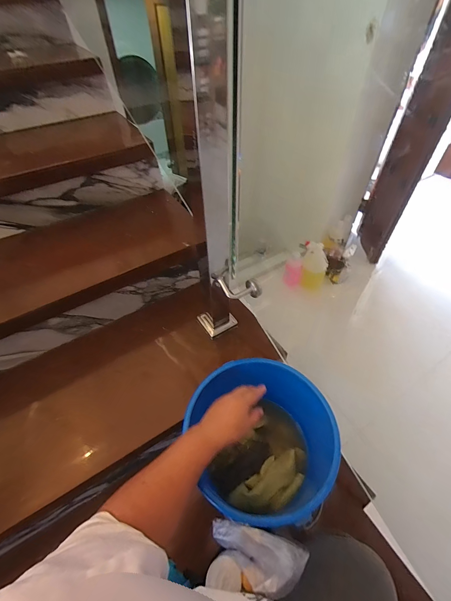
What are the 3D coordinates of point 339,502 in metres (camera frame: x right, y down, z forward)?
(0.254, 0.451, 0.625)

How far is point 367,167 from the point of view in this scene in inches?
75.59

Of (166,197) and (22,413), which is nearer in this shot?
(22,413)

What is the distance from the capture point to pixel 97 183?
2.819 feet

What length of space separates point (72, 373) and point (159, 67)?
1.21 metres

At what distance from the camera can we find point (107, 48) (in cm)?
148.5

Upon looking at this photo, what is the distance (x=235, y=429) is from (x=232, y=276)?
360 millimetres

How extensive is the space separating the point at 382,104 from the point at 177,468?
7.154 feet

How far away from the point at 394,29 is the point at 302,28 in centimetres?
54.6

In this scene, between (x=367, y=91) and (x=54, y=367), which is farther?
(x=367, y=91)

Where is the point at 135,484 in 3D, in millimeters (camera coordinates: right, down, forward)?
(-119, 244, 371)

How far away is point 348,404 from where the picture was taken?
2.17 meters

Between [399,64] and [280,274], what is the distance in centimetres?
142.5

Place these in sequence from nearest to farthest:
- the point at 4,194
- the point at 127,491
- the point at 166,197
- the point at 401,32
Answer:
the point at 127,491 < the point at 4,194 < the point at 166,197 < the point at 401,32

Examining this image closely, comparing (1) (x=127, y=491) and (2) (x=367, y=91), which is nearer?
(1) (x=127, y=491)

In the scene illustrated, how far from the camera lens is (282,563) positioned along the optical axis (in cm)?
36.9

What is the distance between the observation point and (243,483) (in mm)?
558

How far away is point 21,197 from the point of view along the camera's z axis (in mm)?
760

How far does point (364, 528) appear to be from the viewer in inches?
27.65

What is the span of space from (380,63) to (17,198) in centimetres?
210.6

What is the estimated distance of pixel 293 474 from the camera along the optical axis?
57.3 cm

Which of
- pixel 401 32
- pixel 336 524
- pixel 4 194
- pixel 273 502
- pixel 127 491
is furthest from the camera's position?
pixel 401 32

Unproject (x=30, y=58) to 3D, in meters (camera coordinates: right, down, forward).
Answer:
(-0.749, -0.930, 1.075)
